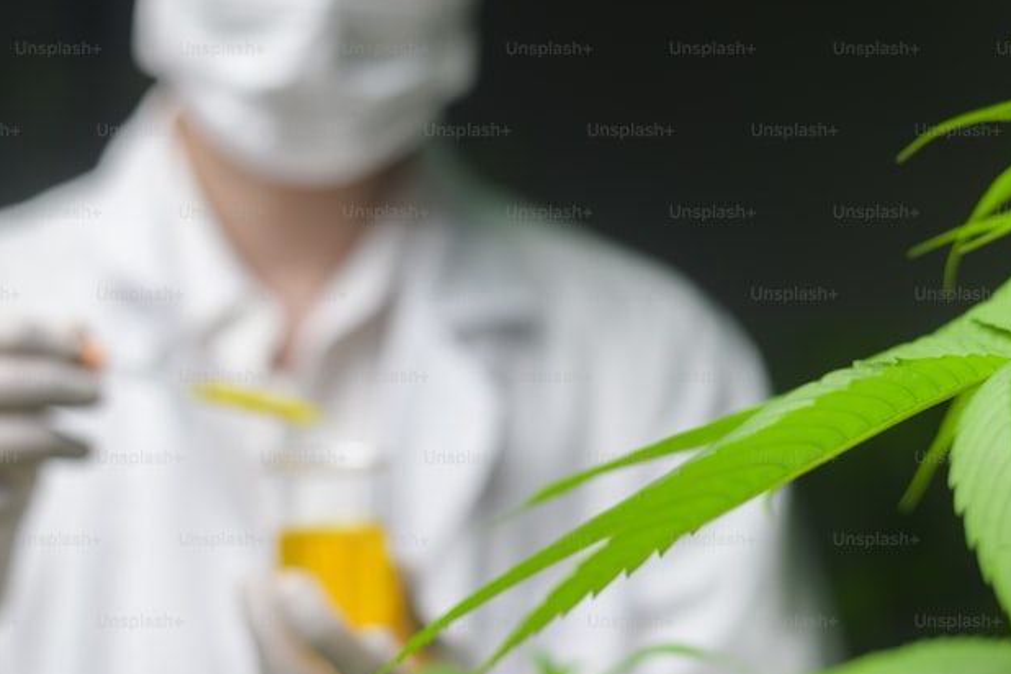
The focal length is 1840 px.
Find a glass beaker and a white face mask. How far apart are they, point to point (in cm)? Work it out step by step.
Glass beaker: pixel (341, 527), depth ~ 71.9 cm
White face mask: pixel (306, 58), depth ~ 75.5 cm
Difference across the image ~ 19.1 cm
Depth difference = 75.5 - 71.9 = 3.6 cm
Straight-line distance = sqrt(difference across the image**2 + depth difference**2) = sqrt(19.1**2 + 3.6**2) = 19.4 cm
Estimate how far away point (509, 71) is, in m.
0.81
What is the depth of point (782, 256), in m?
0.82
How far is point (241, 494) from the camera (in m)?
0.79
